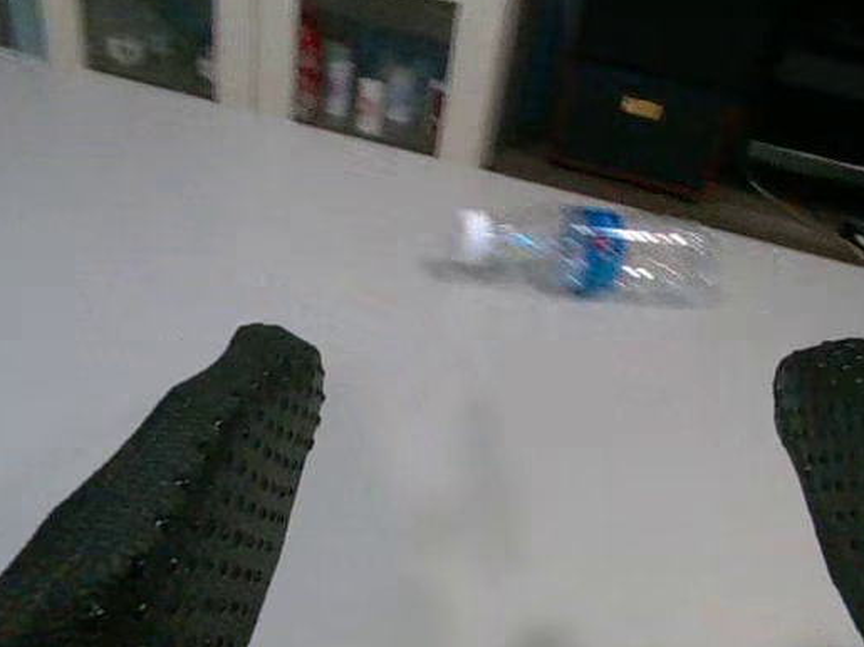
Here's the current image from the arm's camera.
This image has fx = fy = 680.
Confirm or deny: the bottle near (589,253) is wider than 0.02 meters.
Yes.
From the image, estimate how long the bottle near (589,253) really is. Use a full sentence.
The estimated length of the bottle near (589,253) is 0.159 meters.
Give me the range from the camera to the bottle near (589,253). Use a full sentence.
In this image, the depth of the bottle near (589,253) is roughly 0.389 meters.
